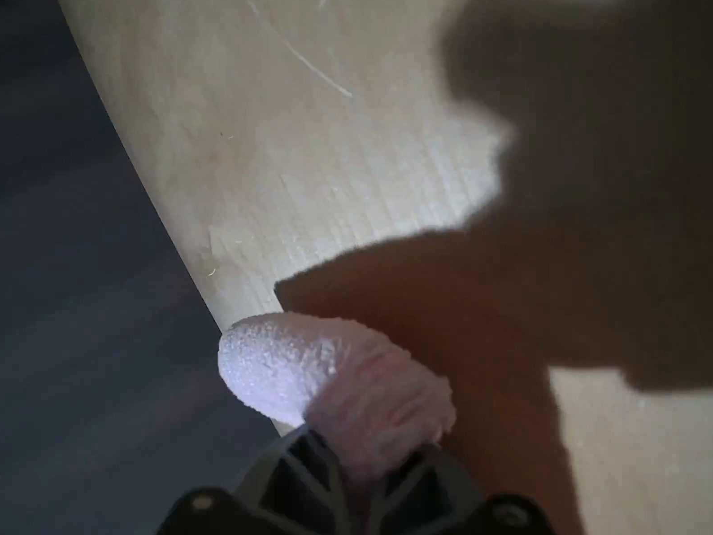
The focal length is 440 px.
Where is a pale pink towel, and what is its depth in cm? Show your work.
Location: (333, 374)
Opposite edges: (307, 422), (373, 330)
Size in pixels = √((373 - 307)² + (422 - 330)²) = 113 px
Real size ≈ 3.1 cm
Distance = focal length × real size / size in pixels = 440 × 3.1 / 113 = 12.1 cm
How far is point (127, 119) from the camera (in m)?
0.320
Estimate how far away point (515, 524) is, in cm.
7.1
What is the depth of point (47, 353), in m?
0.756
